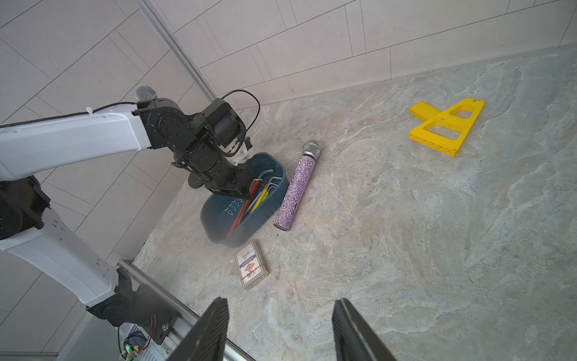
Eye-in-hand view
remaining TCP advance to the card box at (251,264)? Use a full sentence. Only counting the approach direction, the card box at (251,264) is forward of the fingertip plane by 27.0 cm.
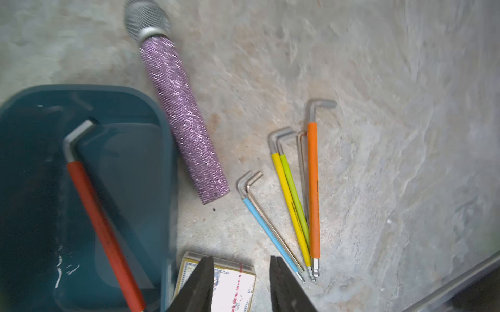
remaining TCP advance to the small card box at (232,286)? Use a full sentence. Only counting the approach direction, the small card box at (232,286) is forward of the fingertip plane by 5.4 cm.
